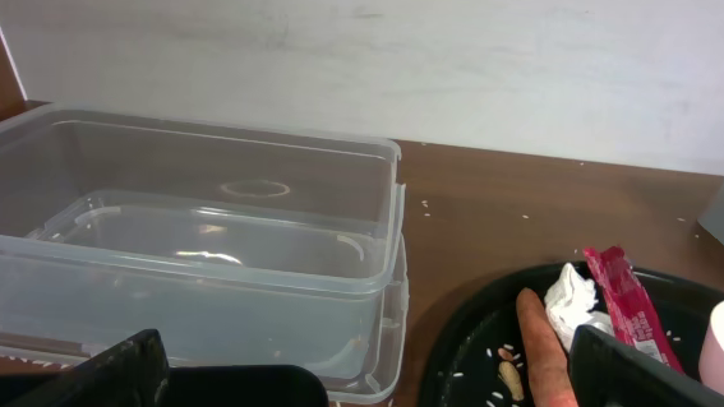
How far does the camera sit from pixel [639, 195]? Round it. Roughly 0.54m
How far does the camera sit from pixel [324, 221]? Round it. Roughly 0.41m
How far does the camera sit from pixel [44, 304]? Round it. Roughly 0.26m
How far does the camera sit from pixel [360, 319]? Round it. Roughly 0.24m
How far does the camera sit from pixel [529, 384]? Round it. Roughly 0.27m
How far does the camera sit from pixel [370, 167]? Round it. Roughly 0.37m
